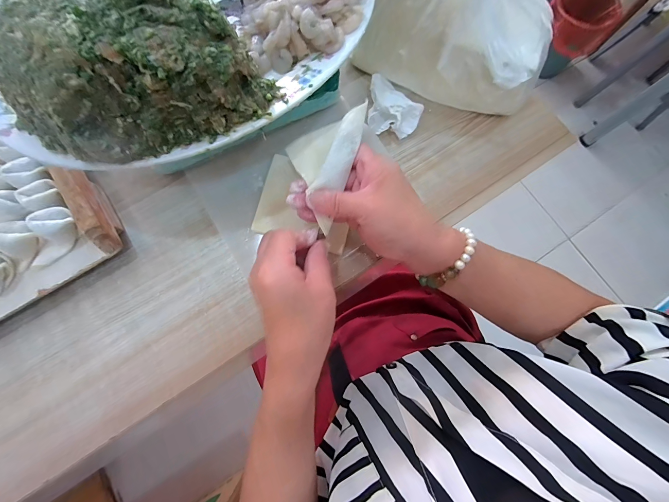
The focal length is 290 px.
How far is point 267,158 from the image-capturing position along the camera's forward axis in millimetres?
327

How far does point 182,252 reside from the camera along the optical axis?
0.999 ft

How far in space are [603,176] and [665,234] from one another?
0.352m

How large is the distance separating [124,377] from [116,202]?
0.597 feet

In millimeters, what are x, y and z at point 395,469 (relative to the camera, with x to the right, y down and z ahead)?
(48, 170, 224)

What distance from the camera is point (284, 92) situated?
0.234 meters

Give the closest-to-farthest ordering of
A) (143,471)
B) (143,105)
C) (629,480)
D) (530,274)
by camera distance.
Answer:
(629,480) → (143,105) → (530,274) → (143,471)

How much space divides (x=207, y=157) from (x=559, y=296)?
38.8cm

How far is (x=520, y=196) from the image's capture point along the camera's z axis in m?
1.171

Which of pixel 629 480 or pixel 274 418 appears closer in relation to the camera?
pixel 629 480

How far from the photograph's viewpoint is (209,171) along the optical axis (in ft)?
1.058

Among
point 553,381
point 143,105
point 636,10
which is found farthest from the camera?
point 636,10

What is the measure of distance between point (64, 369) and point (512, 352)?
41.6 centimetres

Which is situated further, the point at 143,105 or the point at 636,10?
the point at 636,10

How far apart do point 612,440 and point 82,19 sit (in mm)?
402

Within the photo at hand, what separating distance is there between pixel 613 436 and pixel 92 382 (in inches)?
16.17

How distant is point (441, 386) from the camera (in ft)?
0.898

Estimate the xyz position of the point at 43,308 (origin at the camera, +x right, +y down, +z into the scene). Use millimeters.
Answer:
(-287, 57, 285)

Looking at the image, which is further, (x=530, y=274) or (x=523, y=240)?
(x=523, y=240)

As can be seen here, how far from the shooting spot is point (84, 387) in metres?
0.270

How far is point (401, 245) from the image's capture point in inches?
9.57

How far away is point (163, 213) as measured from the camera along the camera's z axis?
1.025 feet

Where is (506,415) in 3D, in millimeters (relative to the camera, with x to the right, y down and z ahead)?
(129, 124, 216)
